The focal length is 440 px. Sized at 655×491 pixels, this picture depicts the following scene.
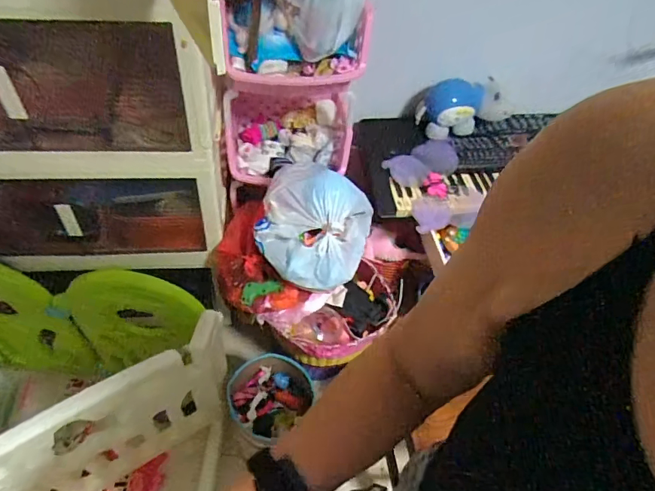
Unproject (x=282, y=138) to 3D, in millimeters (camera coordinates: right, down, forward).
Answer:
(-134, -317, 1288)

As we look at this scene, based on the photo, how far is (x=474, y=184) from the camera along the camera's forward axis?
127.8 cm

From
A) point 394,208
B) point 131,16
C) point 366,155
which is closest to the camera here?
point 131,16

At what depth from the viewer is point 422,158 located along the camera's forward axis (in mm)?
1359

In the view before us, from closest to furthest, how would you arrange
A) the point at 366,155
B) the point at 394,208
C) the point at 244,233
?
the point at 244,233, the point at 394,208, the point at 366,155

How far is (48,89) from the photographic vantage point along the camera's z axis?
0.84 meters

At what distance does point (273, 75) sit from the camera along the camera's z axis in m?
0.94

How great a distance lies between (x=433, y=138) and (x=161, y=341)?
99.0 centimetres

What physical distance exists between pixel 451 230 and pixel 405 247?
0.542 feet

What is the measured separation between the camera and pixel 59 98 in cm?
85.8

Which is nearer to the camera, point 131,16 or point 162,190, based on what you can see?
point 131,16

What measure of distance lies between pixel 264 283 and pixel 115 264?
455 millimetres

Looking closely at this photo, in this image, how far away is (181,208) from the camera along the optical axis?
1.08 metres

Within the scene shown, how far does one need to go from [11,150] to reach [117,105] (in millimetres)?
265

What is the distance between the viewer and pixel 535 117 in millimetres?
1450

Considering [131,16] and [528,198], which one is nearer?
[528,198]

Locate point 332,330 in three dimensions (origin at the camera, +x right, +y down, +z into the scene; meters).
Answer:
(0.010, 0.232, 1.229)

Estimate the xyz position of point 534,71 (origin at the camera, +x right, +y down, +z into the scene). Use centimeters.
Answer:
(59.9, -51.2, 133.1)

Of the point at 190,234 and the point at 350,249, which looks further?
the point at 190,234

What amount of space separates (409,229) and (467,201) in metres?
0.20

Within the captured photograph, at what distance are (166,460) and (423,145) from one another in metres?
1.21

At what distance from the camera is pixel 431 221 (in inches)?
47.03

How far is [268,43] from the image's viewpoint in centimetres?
96.9
